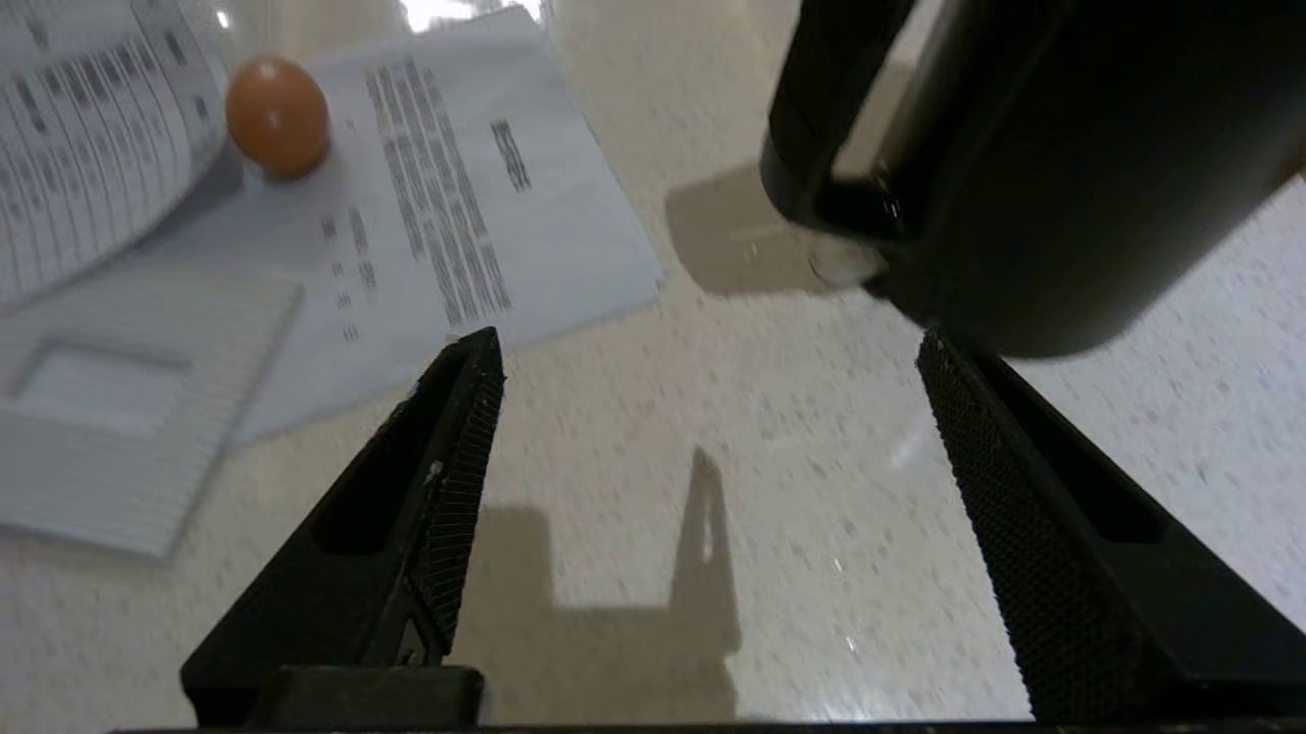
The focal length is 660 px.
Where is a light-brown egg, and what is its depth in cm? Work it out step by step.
Pixel: (279, 120)
Endpoints: (243, 152), (314, 82)
Apparent span = √((314 - 243)² + (152 - 82)²) = 100 px
Actual span ≈ 4.8 cm
Distance from the camera = focal length · actual span / apparent span = 660 · 4.8 / 100 = 31.7 cm
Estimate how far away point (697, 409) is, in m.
0.274
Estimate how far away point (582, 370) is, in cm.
28.3
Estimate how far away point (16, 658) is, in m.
0.243
